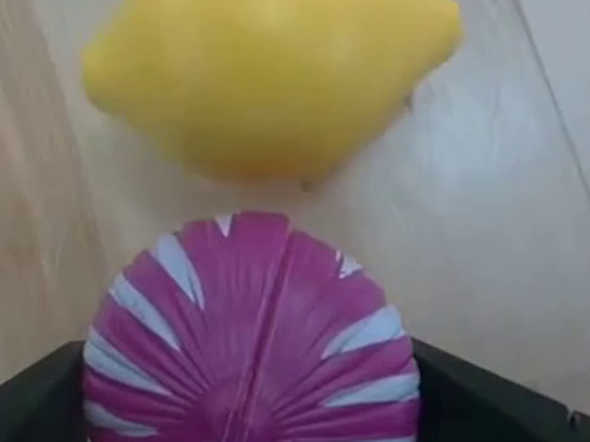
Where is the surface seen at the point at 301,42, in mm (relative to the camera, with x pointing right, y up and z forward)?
(0, 24, 83)

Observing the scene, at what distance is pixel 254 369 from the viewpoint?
8.1cm

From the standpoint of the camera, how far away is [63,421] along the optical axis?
7.9cm

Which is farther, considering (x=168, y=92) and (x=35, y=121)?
(x=35, y=121)

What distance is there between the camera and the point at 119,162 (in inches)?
4.84

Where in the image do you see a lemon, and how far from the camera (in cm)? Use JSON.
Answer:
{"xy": [270, 45], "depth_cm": 8.2}

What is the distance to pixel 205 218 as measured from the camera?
0.400ft

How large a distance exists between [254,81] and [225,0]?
0.039 feet

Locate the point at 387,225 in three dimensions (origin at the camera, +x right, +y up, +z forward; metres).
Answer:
(0.018, -0.001, 0.122)

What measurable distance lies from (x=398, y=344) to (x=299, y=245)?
2.0 cm

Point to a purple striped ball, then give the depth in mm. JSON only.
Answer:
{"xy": [250, 383], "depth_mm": 80}

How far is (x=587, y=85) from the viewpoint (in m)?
0.126

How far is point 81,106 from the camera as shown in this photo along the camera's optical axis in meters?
0.124

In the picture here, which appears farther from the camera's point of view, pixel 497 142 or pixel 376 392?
pixel 497 142

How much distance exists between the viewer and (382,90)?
9.0 cm

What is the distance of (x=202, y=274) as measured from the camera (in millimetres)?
85
